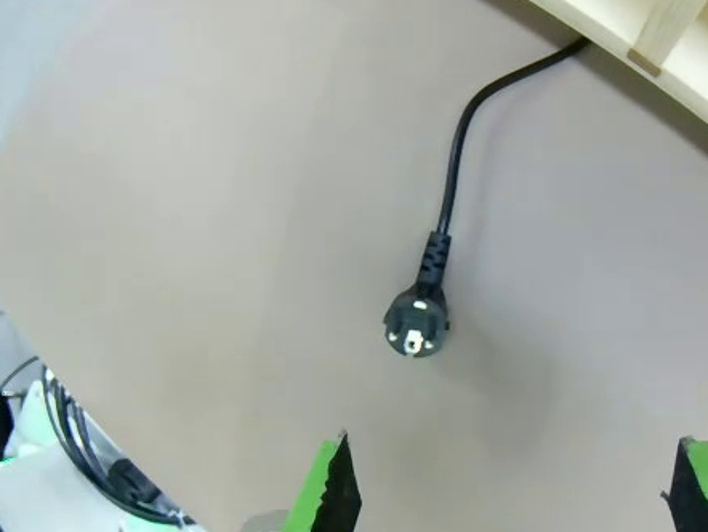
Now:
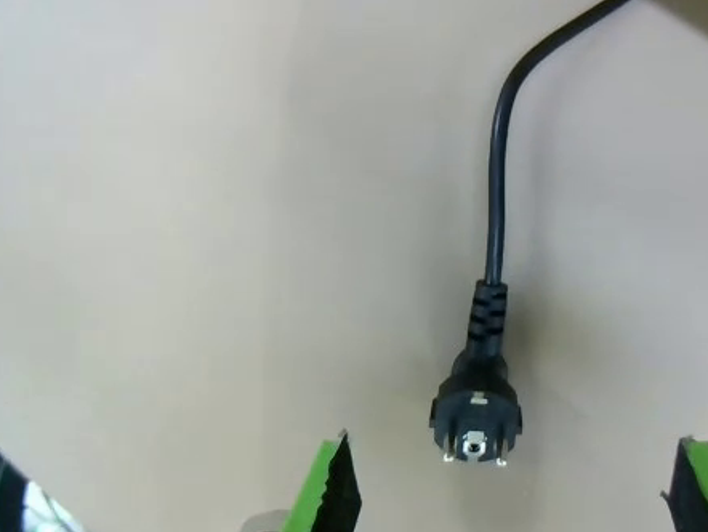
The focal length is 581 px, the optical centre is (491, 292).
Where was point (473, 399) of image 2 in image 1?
[415, 303]
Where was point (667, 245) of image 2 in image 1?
[569, 227]
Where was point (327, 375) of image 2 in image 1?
[313, 294]
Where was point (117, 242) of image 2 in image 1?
[173, 181]
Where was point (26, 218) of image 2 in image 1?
[99, 155]
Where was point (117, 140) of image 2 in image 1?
[189, 108]
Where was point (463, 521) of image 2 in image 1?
[396, 423]
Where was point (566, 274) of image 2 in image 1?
[494, 239]
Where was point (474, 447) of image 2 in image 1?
[412, 344]
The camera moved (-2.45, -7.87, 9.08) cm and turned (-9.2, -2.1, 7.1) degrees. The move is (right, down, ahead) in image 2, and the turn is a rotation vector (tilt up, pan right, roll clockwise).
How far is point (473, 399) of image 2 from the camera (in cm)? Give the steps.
In image 1: (415, 303)
Lens distortion: small
With the camera's turn undone = (415, 303) rotated by (9.2, 2.1, -7.1) degrees = (432, 218)
Shift in y = 218 - 399 = -181 px
Pixels from centre = 218 - 292 = -74 px
Depth = (focal length * move down - pixels from centre * move ahead) / shift = (581 * (-7.87) - (-74) * 9.08) / (-181) = (-4572.47 - (-671.92)) / (-181) = -3900.55 / (-181) = 21.6 cm
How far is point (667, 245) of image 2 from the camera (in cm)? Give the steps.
In image 1: (569, 227)
Lens distortion: small
With the camera's turn undone = (569, 227) rotated by (9.2, 2.1, -7.1) degrees = (579, 119)
Shift in y = 119 - 245 = -126 px
Pixels from centre = 119 - 292 = -173 px
Depth = (focal length * move down - pixels from centre * move ahead) / shift = (581 * (-7.87) - (-173) * 9.08) / (-126) = (-4572.47 - (-1570.84)) / (-126) = -3001.63 / (-126) = 23.8 cm
